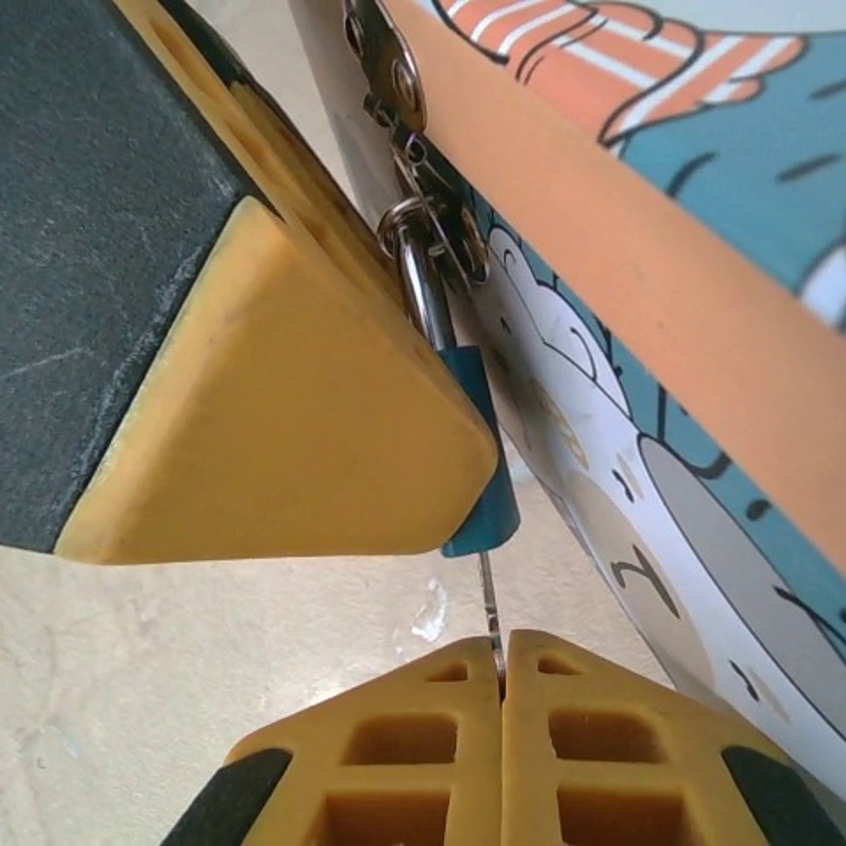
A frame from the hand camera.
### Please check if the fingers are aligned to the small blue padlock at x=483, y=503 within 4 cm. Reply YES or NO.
YES

